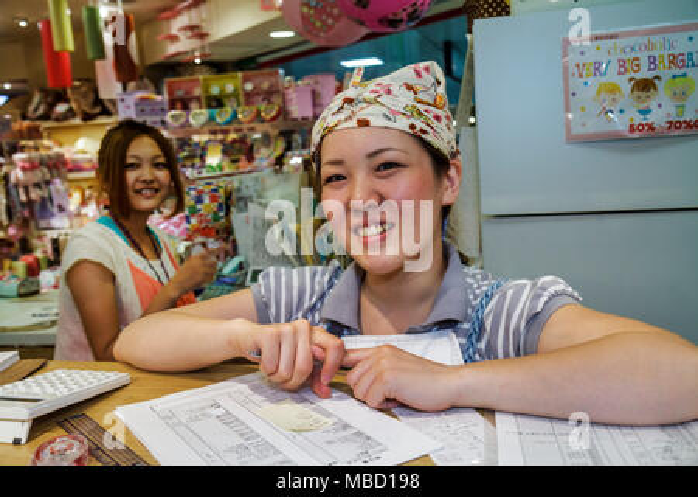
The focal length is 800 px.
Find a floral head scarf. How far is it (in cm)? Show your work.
Position in the image: (394, 107)
Edge pixels: (323, 111), (447, 104)
Span in pixels = sqrt((447 - 323)**2 + (111 - 104)**2) = 124 px
True span ~ 15.2 cm
Depth = focal length * true span / span in pixels = 800 * 15.2 / 124 = 98.1 cm
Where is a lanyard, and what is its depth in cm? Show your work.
Position in the image: (143, 253)
Edge pixels: (115, 216), (168, 280)
Span in pixels = sqrt((168 - 115)**2 + (280 - 216)**2) = 83 px
True span ~ 17.0 cm
Depth = focal length * true span / span in pixels = 800 * 17.0 / 83 = 163.9 cm
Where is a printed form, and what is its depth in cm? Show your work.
Position in the image: (269, 429)
Edge pixels: (117, 413), (439, 444)
Span in pixels = sqrt((439 - 117)**2 + (444 - 413)**2) = 323 px
True span ~ 30.4 cm
Depth = focal length * true span / span in pixels = 800 * 30.4 / 323 = 75.3 cm
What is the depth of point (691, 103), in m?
1.407
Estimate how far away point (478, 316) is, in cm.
97.8
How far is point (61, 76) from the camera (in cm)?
244.1
